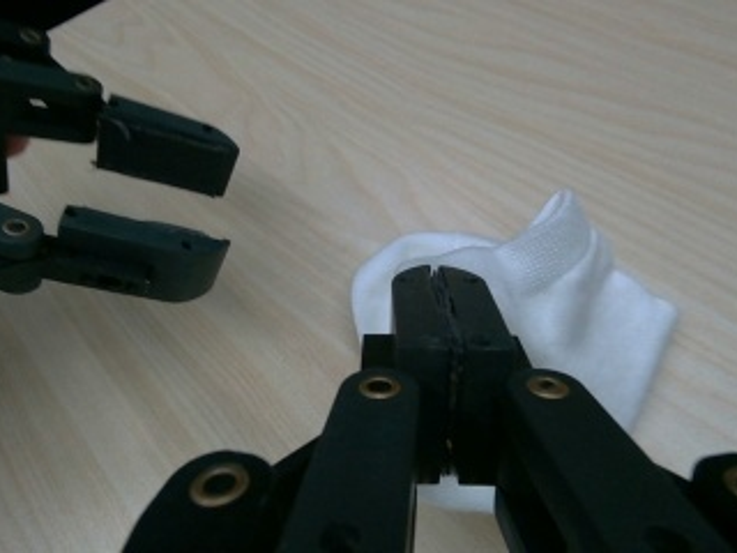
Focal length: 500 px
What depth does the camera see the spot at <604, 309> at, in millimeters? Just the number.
162
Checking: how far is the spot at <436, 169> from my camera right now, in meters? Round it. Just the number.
0.22
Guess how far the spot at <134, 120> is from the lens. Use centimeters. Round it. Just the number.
15
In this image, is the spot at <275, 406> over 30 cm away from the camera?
No.
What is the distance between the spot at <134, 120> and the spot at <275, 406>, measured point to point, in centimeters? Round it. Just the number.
10
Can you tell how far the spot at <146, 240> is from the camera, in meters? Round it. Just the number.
0.13
